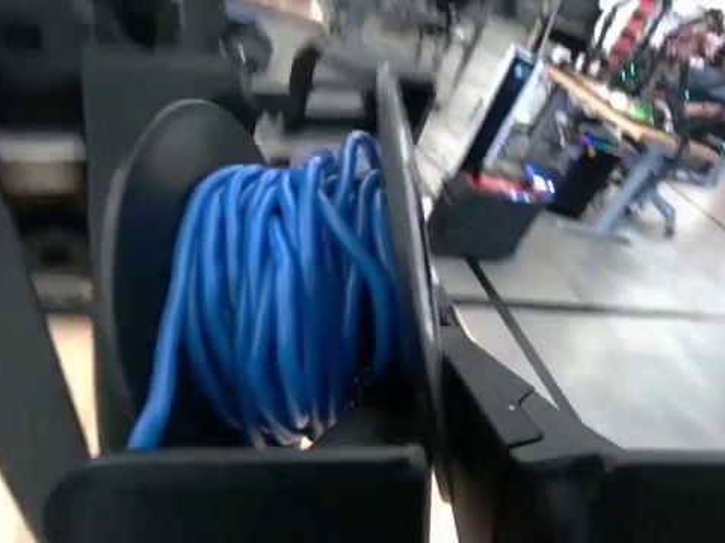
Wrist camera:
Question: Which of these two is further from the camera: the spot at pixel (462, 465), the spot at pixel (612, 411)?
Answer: the spot at pixel (612, 411)

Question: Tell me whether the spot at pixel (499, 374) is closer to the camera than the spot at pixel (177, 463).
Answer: no

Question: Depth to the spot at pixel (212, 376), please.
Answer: roughly 0.092 m

